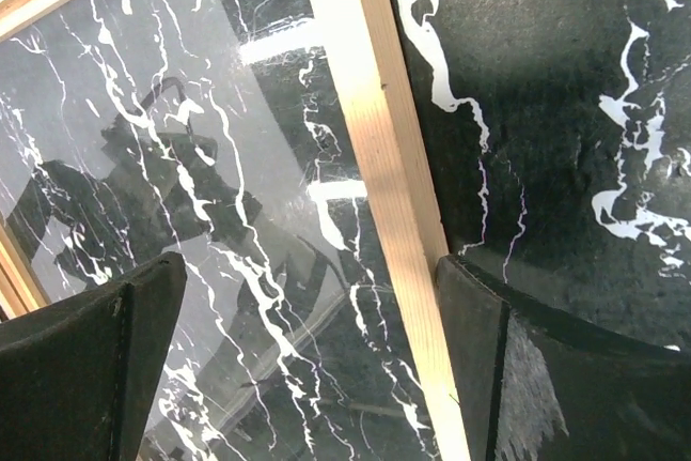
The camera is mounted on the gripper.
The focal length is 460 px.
Check the distance from my fingertips to the pane at (143, 121).
[A] 9.8 inches [B] 4.6 inches [C] 6.7 inches [D] 14.2 inches
[B] 4.6 inches
